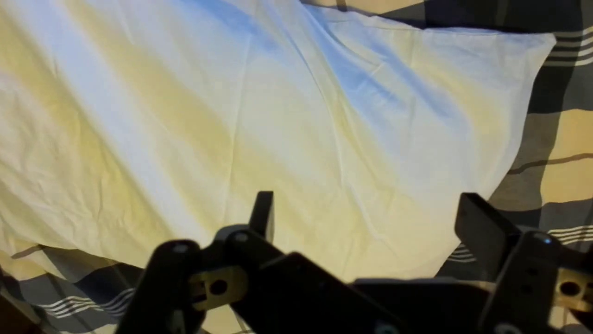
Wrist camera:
Give me the depth of the spot at (188, 245).
A. 0.074 m B. 0.160 m C. 0.109 m D. 0.235 m
C. 0.109 m

The spot at (362, 246) or the spot at (453, 259), which one's closer?
A. the spot at (362, 246) B. the spot at (453, 259)
A. the spot at (362, 246)

Tell me how far into the scene the spot at (331, 100) sits, measured from the camera.
A. 0.615 m B. 0.323 m
B. 0.323 m

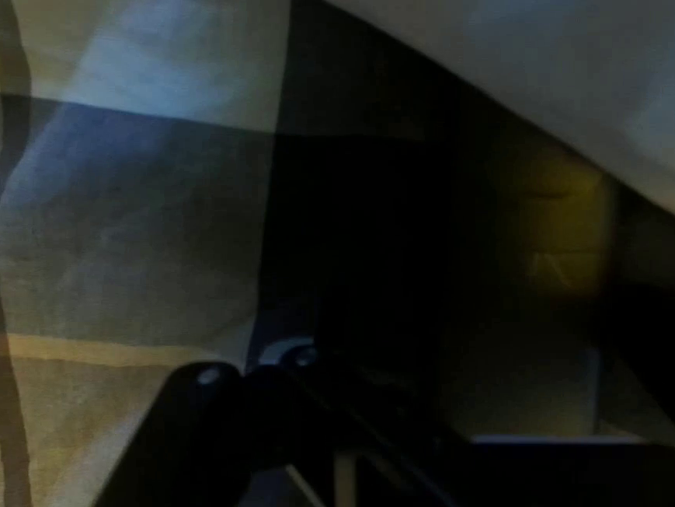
Give me the depth of the spot at (189, 187).
A. 0.112 m B. 0.160 m
B. 0.160 m

The spot at (98, 244) or the spot at (87, 458), which one's closer?
A. the spot at (87, 458) B. the spot at (98, 244)
B. the spot at (98, 244)

Tell me how far into the scene the spot at (581, 312) sits, measured from the camera.
A. 0.080 m B. 0.025 m C. 0.045 m D. 0.145 m
D. 0.145 m

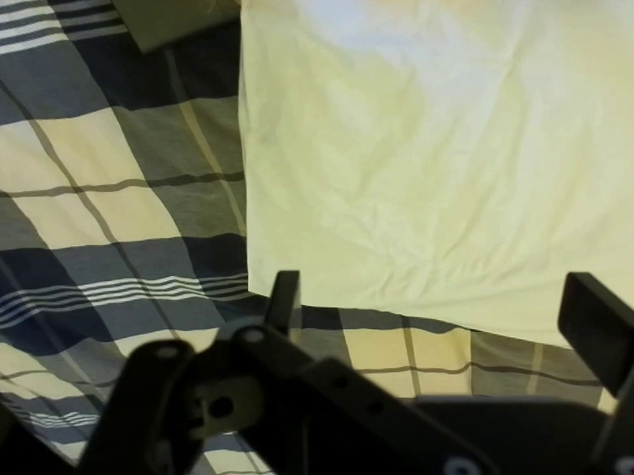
Give me the depth of the spot at (467, 403).
A. 0.094 m B. 0.150 m
A. 0.094 m

The spot at (354, 264) or the spot at (205, 30), which one's closer?
A. the spot at (354, 264) B. the spot at (205, 30)
B. the spot at (205, 30)

Tell me how far into the scene the spot at (541, 354) sits, measured from the camera.
A. 0.267 m B. 0.574 m C. 0.124 m
B. 0.574 m

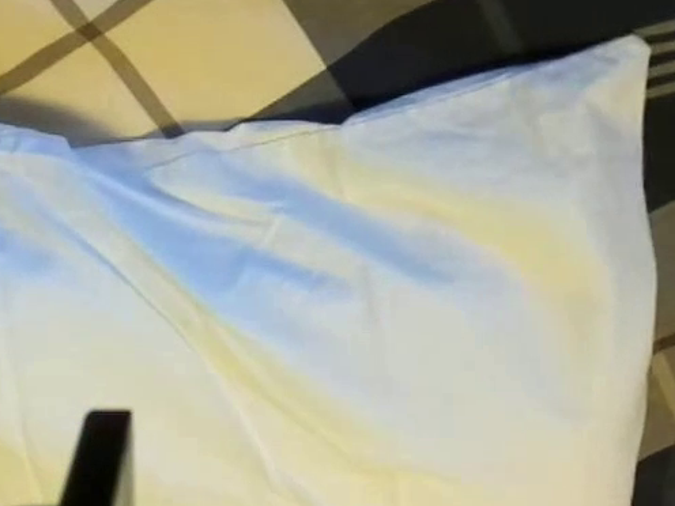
Give me the depth of the spot at (555, 480).
A. 0.119 m B. 0.513 m C. 0.247 m
B. 0.513 m

The spot at (666, 305) or the spot at (117, 238), which one's closer?
A. the spot at (117, 238) B. the spot at (666, 305)
A. the spot at (117, 238)

Tell me how far into the scene the spot at (498, 219) sits, measured from the camera.
A. 0.698 m B. 0.483 m
B. 0.483 m

